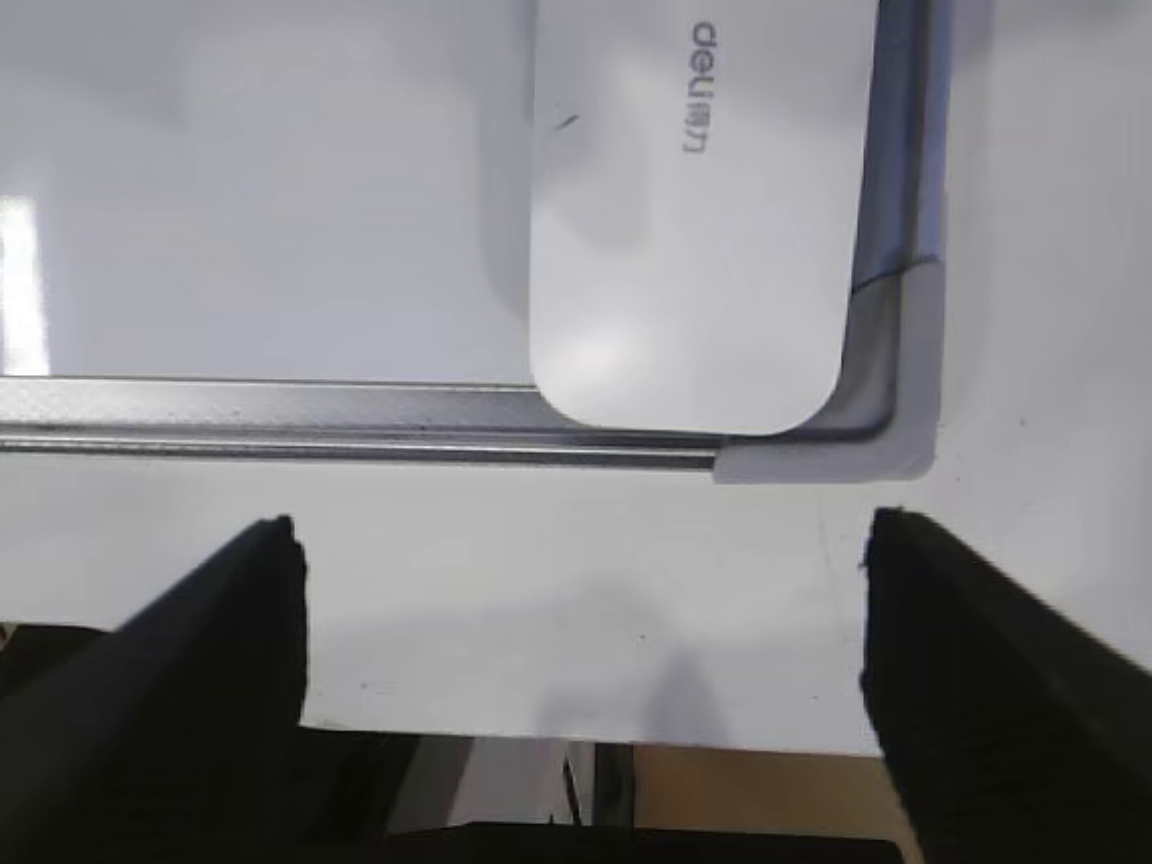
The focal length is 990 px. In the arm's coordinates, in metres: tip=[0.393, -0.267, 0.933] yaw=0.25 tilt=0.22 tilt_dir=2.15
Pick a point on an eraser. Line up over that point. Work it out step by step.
Eraser: at (697, 186)
Going straight down, the gripper lands at: (601, 412)
Gap right in the picture ≈ 0.018 m
Gap up in the picture ≈ 0.044 m
Picture right, in the arm's axes = (cos(yaw), sin(yaw)) = (cos(0.25), sin(0.25)) = (0.969, 0.247)
Picture up, in the arm's axes = (-sin(yaw), cos(yaw)) = (-0.247, 0.969)
Move = gap right × picture right + gap up × picture up = 0.018 × (0.969, 0.247) + 0.044 × (-0.247, 0.969) = (0.007, 0.047) m
New position = tip + move = (0.393, -0.267) + (0.007, 0.047) = (0.400, -0.220) m
Length of the move = √(0.007² + 0.047²) = 0.048 m
Lined up already (within 0.02 m)? 0.048 ≥ 0.02, so no
